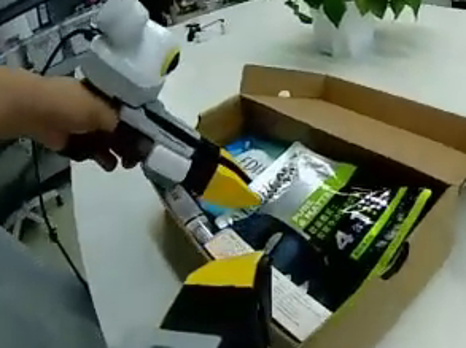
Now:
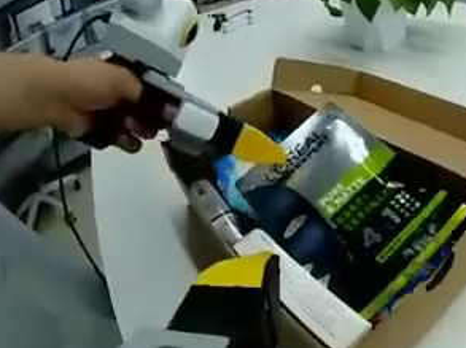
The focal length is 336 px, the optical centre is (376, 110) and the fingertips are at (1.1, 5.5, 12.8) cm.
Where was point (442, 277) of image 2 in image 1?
[399, 267]
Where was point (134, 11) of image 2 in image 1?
[113, 43]
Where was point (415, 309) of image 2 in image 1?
[375, 297]
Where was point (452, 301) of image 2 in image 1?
[419, 292]
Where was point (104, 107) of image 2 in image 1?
[83, 132]
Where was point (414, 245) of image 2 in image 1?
[382, 241]
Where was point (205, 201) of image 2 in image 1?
[180, 205]
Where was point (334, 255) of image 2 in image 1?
[310, 262]
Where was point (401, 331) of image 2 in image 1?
[363, 319]
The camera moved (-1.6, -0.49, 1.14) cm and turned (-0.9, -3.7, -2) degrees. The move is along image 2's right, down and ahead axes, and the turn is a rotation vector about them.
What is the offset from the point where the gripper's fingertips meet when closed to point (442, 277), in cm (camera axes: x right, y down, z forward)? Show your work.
Same point in image 1: (399, 267)
Lens distortion: too large to triangulate
Estimated depth ≈ 17.8 cm
Right of the camera ≈ 3.9 cm
Down from the camera ≈ 9.8 cm
From the fingertips = (right, down, depth) − fingertips = (3.9, 9.8, 17.8) − (1.1, 5.5, 12.8) = (2.8, 4.3, 5.0) cm
Between the fingers? no
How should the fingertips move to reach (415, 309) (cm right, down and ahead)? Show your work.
Same point in image 1: (375, 297)
Lens distortion: too large to triangulate
Estimated depth ≈ 16.5 cm
Right of the camera ≈ 2.2 cm
Down from the camera ≈ 11.2 cm
From the fingertips = (right, down, depth) − fingertips = (2.2, 11.2, 16.5) − (1.1, 5.5, 12.8) = (1.1, 5.7, 3.7) cm
Between the fingers? no
